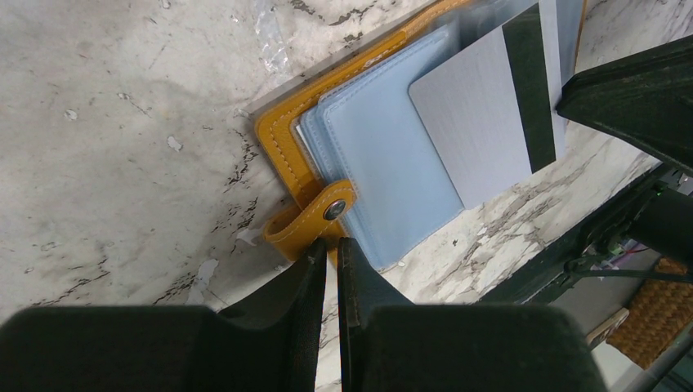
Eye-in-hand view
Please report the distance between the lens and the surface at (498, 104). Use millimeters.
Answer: 138mm
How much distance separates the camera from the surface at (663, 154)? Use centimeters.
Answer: 14.0cm
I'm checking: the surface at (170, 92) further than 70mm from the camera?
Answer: yes
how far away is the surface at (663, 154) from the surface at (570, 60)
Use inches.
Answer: 2.2in
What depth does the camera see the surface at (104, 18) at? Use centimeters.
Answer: 7.8cm
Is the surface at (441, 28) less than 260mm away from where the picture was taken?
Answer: yes
